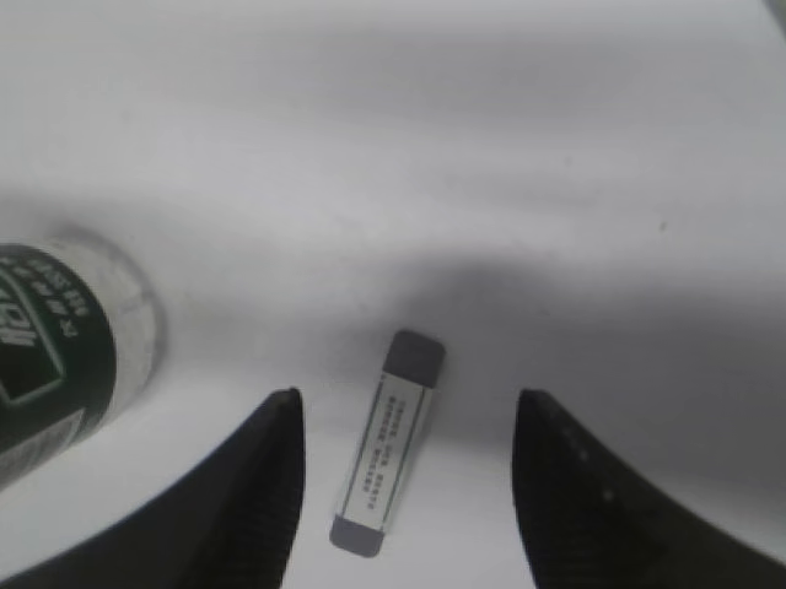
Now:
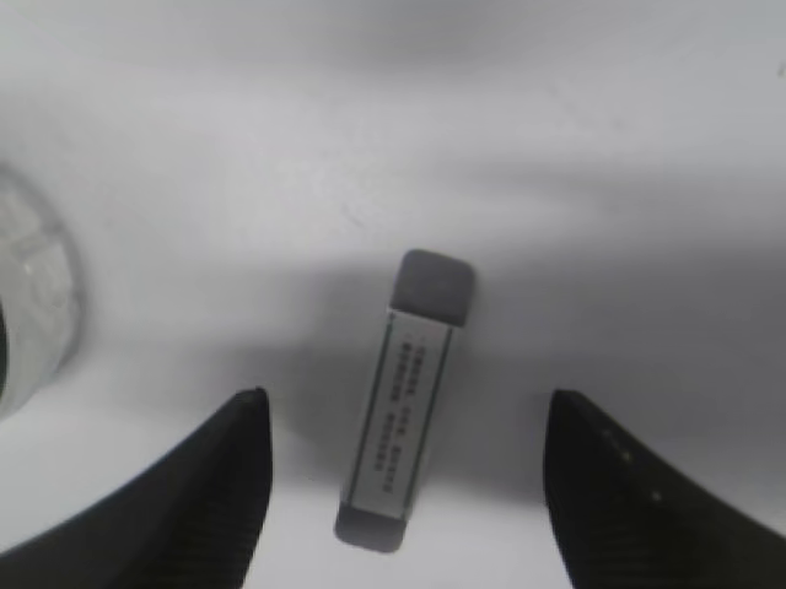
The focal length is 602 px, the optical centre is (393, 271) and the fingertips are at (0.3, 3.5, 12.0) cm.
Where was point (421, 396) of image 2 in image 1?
[400, 438]
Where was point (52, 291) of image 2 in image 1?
[144, 340]
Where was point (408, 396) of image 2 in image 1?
[391, 437]
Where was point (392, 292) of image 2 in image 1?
[385, 359]
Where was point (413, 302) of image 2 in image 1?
[399, 368]
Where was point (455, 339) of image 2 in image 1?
[427, 396]
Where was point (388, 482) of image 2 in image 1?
[372, 502]
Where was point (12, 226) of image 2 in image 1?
[124, 291]
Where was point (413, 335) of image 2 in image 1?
[397, 391]
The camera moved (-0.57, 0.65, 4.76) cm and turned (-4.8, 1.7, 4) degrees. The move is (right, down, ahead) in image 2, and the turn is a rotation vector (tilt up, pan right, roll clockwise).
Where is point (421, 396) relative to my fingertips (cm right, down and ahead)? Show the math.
In image 1: (400, 438)
Lens distortion: small
Corrected for the turn = (400, 438) rotated by (4.8, -1.7, -4) degrees = (392, 385)
Disparity in x = 392 − 421 = -29 px
Pixels from centre = 392 − 393 = -1 px
Depth = (focal length × move right − pixels from centre × move ahead) / disparity = (602 × (-0.57) − (-1) × 4.76) / (-29) = (-343.14 − (-4.76)) / (-29) = -338.38 / (-29) = 11.7 cm
Right of the camera = (x − centre x) × depth / focal length = (421 − 393) × 11.7 / 602 = 0.5 cm
Down from the camera = (y − centre y) × depth / focal length = (396 − 271) × 11.7 / 602 = 2.4 cm
Offset = (right, down, depth) − fingertips = (0.5, 2.4, 11.7) − (0.3, 3.5, 12.0) = (0.2, -1.1, -0.3) cm
If I closed now, would that point be between the fingertips? maybe
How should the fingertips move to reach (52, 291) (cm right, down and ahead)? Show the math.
In image 1: (144, 340)
Lens distortion: small
Corrected for the turn = (144, 340) rotated by (4.8, -1.7, -4) degrees = (128, 308)
Disparity in x = 128 − 52 = 76 px
Pixels from centre = 128 − 393 = -265 px
Depth = (focal length × move right − pixels from centre × move ahead) / disparity = (602 × (-0.57) − (-265) × 4.76) / 76 = (-343.14 − (-1261.4)) / 76 = 918.26 / 76 = 12.1 cm
Right of the camera = (x − centre x) × depth / focal length = (52 − 393) × 12.1 / 602 = -6.9 cm
Down from the camera = (y − centre y) × depth / focal length = (291 − 271) × 12.1 / 602 = 0.4 cm
Offset = (right, down, depth) − fingertips = (-6.9, 0.4, 12.1) − (0.3, 3.5, 12.0) = (-7.2, -3.1, 0.1) cm
If I closed now, would that point be between the fingertips? no
